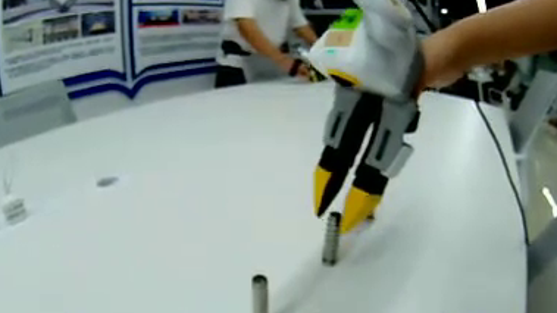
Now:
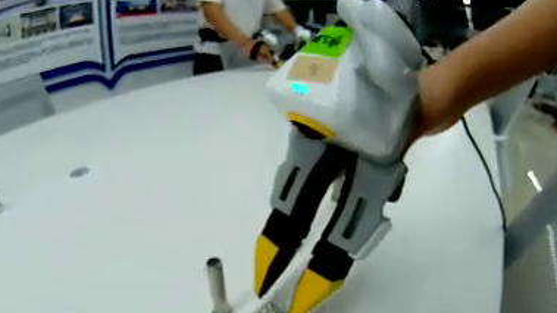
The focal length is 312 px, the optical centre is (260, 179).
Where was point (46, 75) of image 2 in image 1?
[68, 82]
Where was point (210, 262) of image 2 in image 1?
[255, 279]
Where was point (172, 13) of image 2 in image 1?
[194, 25]
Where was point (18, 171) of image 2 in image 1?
[42, 176]
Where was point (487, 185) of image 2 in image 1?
[510, 204]
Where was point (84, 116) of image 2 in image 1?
[108, 125]
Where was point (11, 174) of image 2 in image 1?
[34, 179]
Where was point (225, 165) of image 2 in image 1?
[256, 179]
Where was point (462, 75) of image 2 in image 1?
moved
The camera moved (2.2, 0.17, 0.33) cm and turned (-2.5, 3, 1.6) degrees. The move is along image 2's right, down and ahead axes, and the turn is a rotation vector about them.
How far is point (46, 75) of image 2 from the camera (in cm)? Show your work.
Same point in image 1: (68, 82)
Lens distortion: too large to triangulate
Estimated depth ≈ 165.5 cm
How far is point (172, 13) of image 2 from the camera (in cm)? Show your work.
Same point in image 1: (194, 25)
Lens distortion: too large to triangulate
Estimated depth ≈ 228.7 cm
